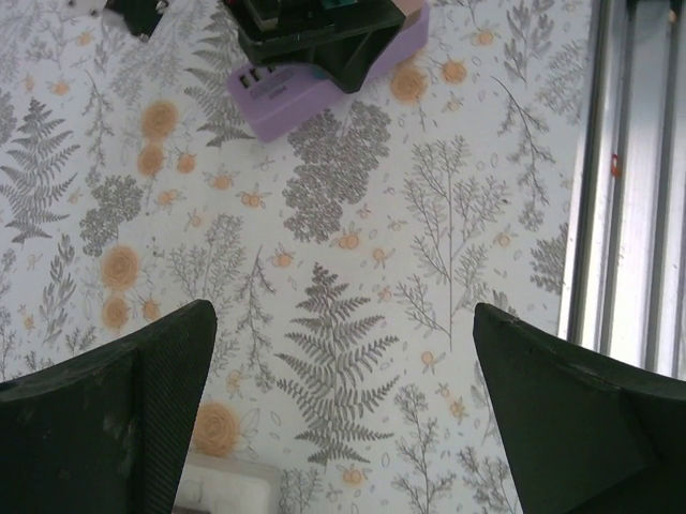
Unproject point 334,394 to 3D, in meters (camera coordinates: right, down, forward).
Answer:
(-0.003, 0.109, 0.333)

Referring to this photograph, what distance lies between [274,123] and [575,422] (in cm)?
28.1

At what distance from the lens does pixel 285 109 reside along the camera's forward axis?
0.999 feet

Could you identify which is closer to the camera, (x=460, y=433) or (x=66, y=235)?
(x=460, y=433)

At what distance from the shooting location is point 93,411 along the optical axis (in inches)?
3.11

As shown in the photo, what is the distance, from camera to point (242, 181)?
37.7 cm

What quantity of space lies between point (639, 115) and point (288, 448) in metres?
0.373

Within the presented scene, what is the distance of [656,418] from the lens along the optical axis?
6.0cm

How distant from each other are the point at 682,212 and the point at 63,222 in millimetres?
533

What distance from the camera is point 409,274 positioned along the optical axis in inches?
13.09

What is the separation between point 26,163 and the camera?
43.6 centimetres

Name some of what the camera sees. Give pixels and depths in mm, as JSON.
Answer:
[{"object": "metal rail", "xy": [632, 182], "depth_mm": 307}, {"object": "strip", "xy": [284, 91], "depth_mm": 303}, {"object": "white block", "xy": [220, 487], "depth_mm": 312}]

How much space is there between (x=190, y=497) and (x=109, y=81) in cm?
39.8

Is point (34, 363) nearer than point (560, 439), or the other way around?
point (560, 439)

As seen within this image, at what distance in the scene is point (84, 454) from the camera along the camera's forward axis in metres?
0.076

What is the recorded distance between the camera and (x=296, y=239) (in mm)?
358

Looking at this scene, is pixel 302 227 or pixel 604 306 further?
pixel 302 227

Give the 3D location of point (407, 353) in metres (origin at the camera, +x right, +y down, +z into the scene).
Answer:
(0.053, 0.074, 0.325)
